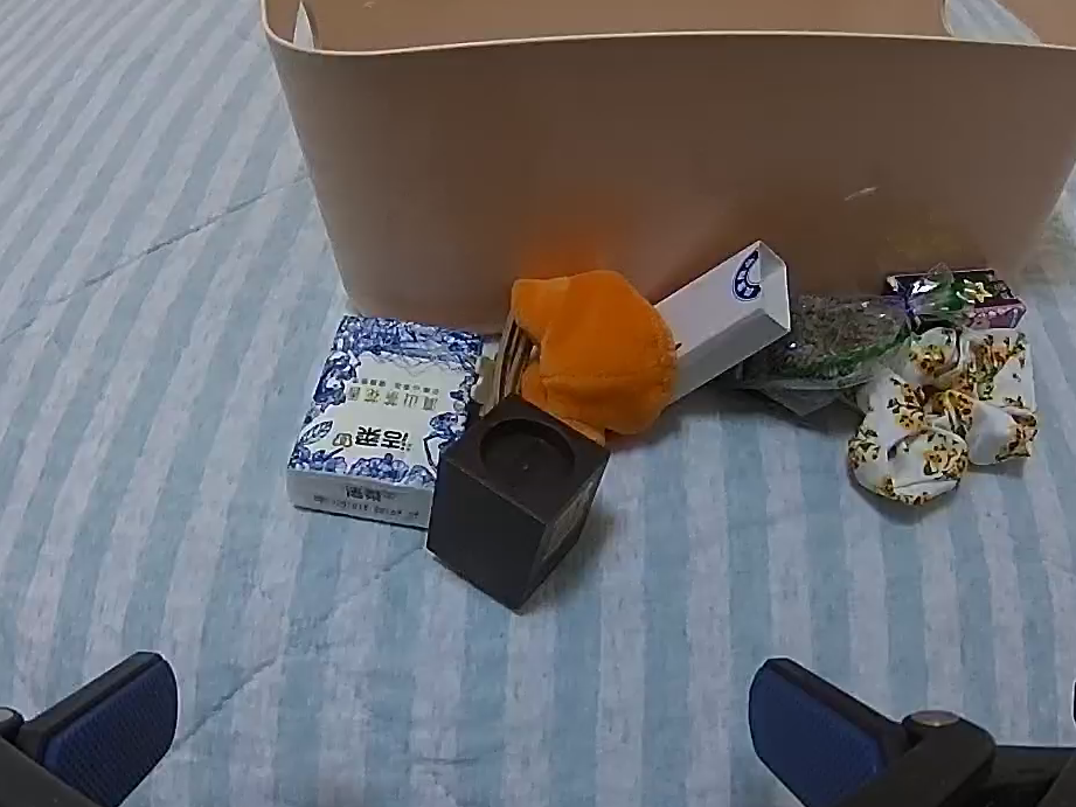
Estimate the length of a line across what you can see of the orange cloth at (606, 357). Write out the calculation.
True span ~ 5.3 cm
Opposite edges: (504, 331), (675, 376)
Span in the image = sqrt((675 - 504)**2 + (376 - 331)**2) = 177 px
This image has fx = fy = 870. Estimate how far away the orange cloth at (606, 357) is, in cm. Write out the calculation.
Distance = focal length * true span / span in the image = 870 * 5.3 / 177 = 26.1 cm
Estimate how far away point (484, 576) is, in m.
0.232
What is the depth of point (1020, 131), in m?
0.225
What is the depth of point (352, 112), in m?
0.216
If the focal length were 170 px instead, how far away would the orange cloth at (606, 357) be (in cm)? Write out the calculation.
Distance = focal length * true span / span in the image = 170 * 5.3 / 177 = 5.1 cm
